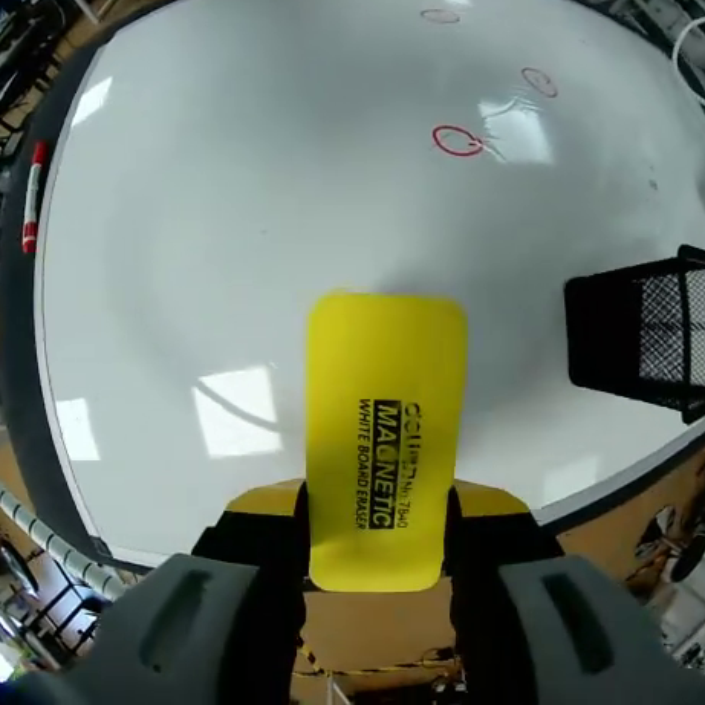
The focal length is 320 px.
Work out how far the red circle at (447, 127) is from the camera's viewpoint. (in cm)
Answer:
Its depth is about 17.3 cm.
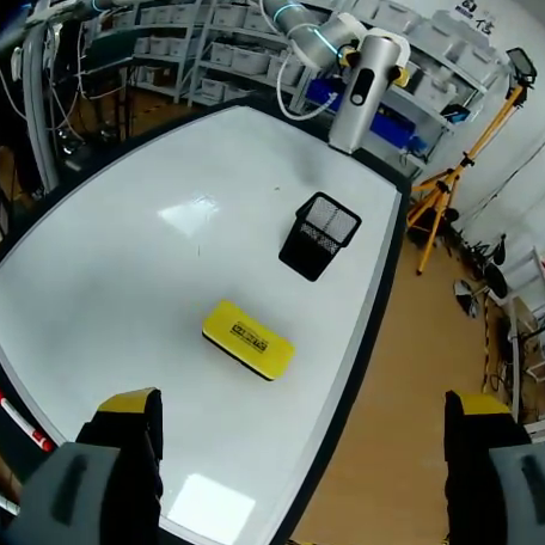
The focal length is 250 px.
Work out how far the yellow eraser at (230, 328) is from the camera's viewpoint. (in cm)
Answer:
Its depth is about 28.2 cm.
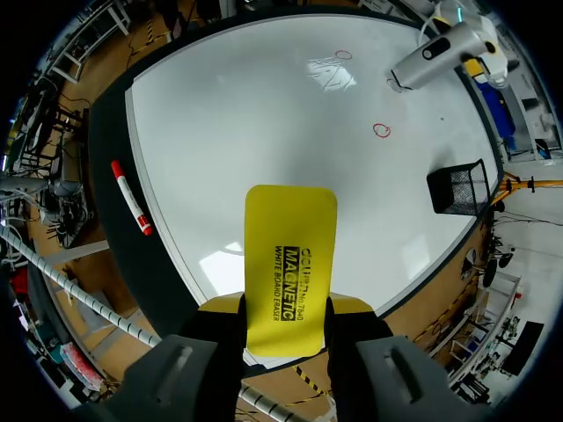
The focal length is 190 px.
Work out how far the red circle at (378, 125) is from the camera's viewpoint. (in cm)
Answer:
Its depth is about 23.6 cm.
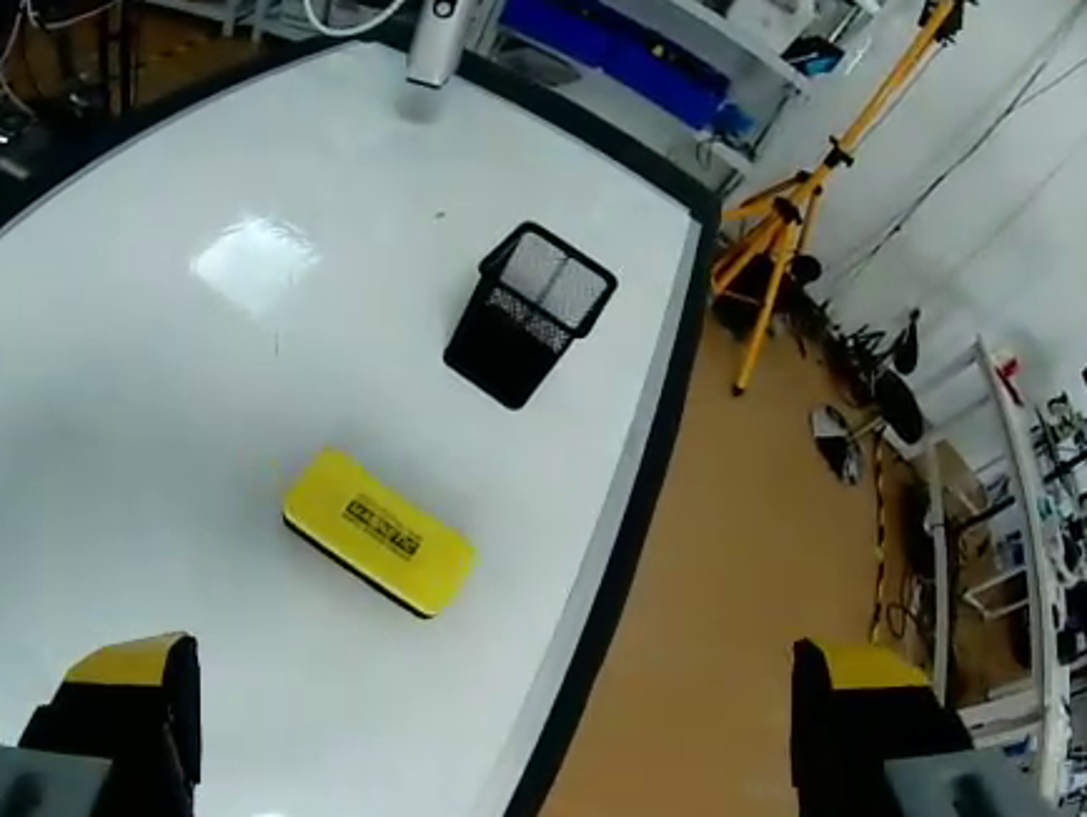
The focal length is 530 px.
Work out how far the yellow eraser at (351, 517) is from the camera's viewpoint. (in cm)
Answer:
Its depth is about 28.2 cm.
